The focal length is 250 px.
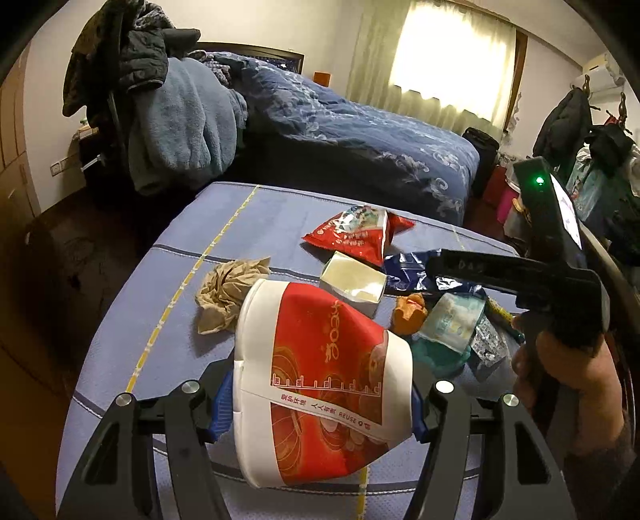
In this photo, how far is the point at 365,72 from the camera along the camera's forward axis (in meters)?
2.355

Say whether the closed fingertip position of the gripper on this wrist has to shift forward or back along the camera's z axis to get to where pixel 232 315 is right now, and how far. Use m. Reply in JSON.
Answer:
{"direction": "forward", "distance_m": 0.029}

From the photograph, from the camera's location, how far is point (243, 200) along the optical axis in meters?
0.305

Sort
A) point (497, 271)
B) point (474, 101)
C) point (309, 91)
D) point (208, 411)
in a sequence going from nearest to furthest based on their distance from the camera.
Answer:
1. point (208, 411)
2. point (497, 271)
3. point (309, 91)
4. point (474, 101)

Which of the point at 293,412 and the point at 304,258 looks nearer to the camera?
the point at 293,412

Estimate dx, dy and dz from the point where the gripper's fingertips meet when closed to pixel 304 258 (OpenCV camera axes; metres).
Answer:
(-0.011, -0.051, 0.107)

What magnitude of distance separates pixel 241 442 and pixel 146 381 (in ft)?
0.348

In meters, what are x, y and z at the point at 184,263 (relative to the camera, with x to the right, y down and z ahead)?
(-0.122, -0.010, 0.205)

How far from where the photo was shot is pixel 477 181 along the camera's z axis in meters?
2.136

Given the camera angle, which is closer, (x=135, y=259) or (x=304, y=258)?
(x=304, y=258)

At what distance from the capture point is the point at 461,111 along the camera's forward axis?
79.10 inches

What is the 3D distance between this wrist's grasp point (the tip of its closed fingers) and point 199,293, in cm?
8.3

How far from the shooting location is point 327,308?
0.309ft

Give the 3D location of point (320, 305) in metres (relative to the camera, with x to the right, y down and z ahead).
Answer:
(0.002, 0.012, 0.095)

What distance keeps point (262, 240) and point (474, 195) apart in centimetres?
285.6

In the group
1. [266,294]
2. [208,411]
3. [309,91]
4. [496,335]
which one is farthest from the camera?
[309,91]

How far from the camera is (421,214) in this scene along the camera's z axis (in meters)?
0.489

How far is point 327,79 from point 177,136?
2.921 metres

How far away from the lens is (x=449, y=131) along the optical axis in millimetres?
1494

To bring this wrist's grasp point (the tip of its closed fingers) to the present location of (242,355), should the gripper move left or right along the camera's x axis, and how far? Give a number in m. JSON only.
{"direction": "left", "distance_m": 0.026}

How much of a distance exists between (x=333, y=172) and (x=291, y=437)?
584mm

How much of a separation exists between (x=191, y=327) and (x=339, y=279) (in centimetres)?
12.1

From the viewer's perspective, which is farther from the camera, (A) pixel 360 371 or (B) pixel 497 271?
(B) pixel 497 271

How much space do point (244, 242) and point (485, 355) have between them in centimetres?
25.6

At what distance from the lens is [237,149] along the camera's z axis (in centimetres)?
64.0

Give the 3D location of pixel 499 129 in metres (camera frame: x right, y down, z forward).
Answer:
(2.127, -1.678, 1.847)

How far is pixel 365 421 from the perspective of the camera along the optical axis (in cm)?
7.5
